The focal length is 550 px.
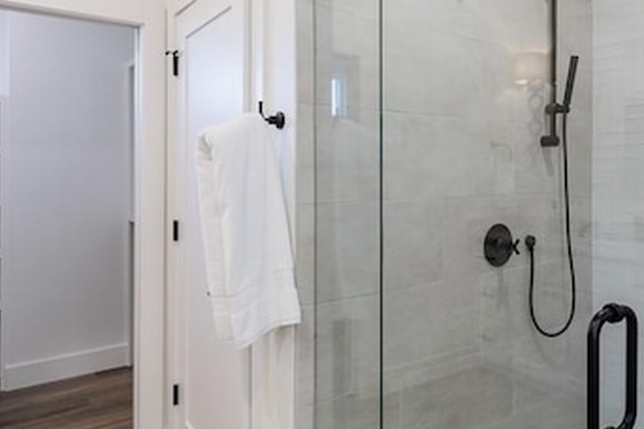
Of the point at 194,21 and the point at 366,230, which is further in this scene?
the point at 194,21

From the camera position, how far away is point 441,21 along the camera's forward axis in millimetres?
1516

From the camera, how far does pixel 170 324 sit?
268cm

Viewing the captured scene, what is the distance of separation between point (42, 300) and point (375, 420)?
2.94m

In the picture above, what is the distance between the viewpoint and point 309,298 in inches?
66.9

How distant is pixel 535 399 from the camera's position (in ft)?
5.15

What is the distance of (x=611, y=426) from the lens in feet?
4.67

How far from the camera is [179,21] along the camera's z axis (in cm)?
251

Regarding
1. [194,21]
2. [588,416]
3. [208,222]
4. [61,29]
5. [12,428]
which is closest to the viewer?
[588,416]

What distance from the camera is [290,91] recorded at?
1.63 metres

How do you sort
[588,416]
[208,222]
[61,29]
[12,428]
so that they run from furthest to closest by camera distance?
1. [61,29]
2. [12,428]
3. [208,222]
4. [588,416]

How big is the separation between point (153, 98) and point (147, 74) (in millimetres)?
113

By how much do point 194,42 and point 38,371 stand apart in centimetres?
257

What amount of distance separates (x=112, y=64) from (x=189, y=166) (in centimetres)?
195

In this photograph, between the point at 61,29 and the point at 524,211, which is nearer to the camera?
the point at 524,211

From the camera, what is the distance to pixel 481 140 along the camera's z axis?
1538mm

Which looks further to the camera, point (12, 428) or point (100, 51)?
point (100, 51)

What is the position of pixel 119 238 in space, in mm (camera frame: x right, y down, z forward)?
(-1379, 147, 4083)

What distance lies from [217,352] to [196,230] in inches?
19.7

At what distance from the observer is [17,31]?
12.1 ft

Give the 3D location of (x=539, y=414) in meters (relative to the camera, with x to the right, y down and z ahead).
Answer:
(0.64, 0.58, 1.56)

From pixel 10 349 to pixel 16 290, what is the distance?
0.35 metres

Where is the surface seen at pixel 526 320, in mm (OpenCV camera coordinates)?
(604, 311, 1560)
